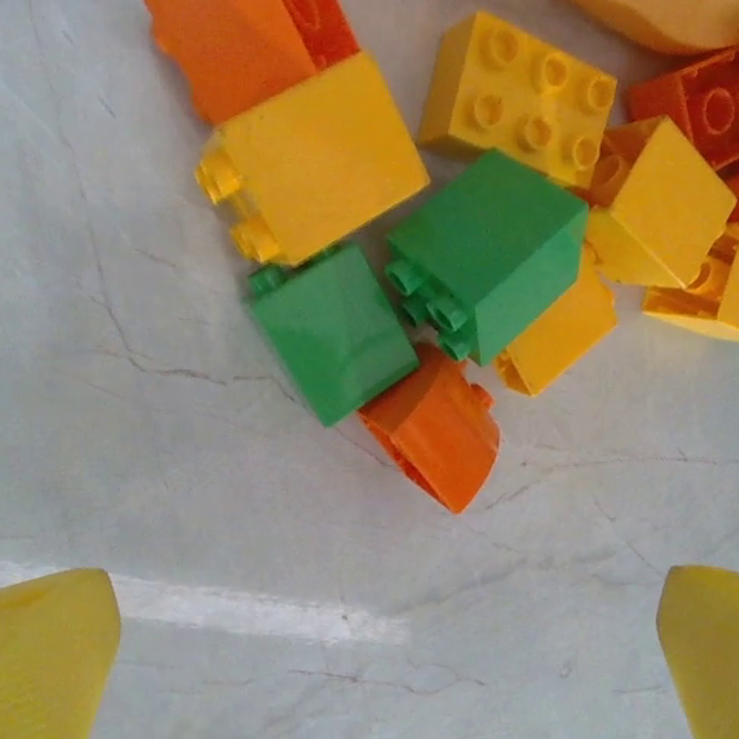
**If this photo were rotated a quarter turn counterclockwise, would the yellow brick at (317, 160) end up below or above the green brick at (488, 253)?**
below

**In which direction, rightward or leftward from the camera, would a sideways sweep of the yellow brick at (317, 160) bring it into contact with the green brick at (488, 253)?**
rightward

